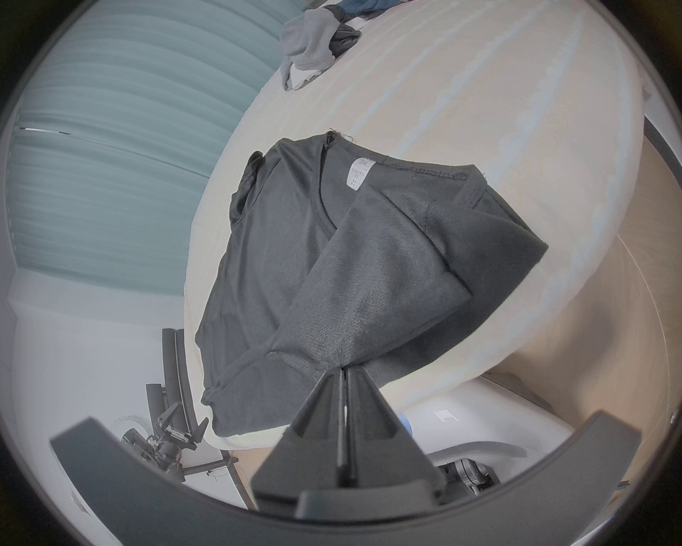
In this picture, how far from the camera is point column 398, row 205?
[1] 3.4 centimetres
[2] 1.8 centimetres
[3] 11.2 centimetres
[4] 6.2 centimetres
3

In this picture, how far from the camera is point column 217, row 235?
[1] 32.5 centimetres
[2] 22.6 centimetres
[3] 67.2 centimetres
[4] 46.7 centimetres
4

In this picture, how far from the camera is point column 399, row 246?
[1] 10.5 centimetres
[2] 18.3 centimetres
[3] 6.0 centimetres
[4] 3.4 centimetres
1

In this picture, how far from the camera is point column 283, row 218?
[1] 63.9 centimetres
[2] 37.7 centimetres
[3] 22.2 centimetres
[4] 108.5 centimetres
3

